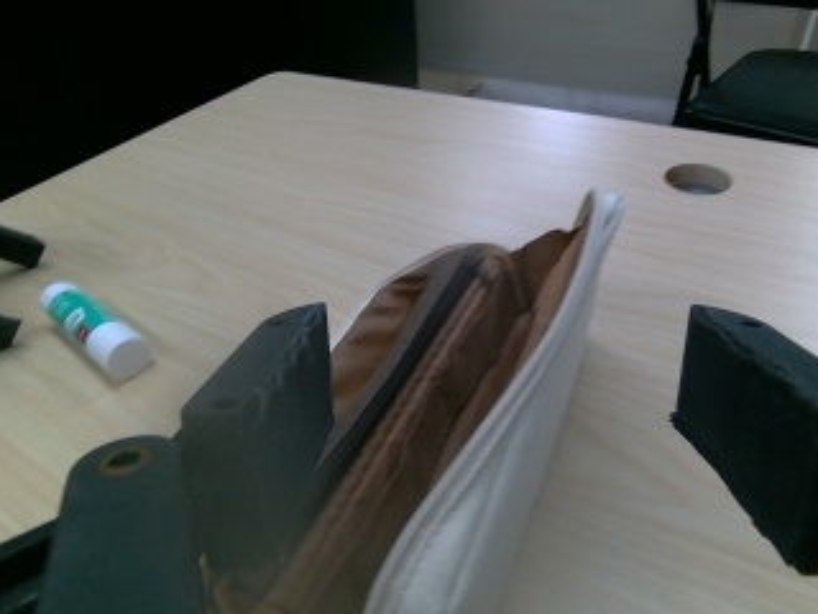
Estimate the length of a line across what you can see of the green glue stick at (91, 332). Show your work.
Physical size ≈ 2.5 cm
Endpoints: (79, 345), (111, 312)
Apparent size = √((111 − 79)² + (345 − 312)²) = 46 px
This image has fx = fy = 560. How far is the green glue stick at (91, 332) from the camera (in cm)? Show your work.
Distance = focal length × physical size / apparent size = 560 × 2.5 / 46 = 30.4 cm
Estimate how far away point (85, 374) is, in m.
0.33
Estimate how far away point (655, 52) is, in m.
2.05
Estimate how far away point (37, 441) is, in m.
0.29
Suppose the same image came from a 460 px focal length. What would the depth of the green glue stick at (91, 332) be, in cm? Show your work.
Distance = focal length × physical size / apparent size = 460 × 2.5 / 46 = 25.0 cm
